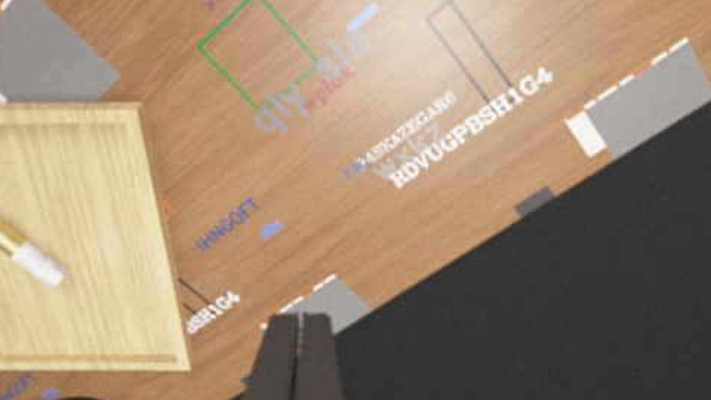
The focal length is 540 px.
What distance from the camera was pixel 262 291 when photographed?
35.4 centimetres

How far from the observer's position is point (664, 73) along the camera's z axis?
0.287m

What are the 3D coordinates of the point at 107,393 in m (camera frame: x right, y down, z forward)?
(-0.187, 0.146, 0.401)

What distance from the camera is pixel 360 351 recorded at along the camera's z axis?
63.07 inches

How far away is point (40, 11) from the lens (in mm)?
262

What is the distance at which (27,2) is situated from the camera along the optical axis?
0.260 metres

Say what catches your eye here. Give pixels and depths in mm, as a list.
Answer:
- battery (24, 252): 316 mm
- tray (55, 202): 313 mm

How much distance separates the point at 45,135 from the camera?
29.2 cm

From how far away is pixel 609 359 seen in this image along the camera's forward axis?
1.637 m

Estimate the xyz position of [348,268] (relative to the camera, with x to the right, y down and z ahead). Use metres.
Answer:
(-0.004, 0.044, 0.347)

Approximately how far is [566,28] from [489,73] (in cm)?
4.1

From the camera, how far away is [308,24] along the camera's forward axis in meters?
0.270
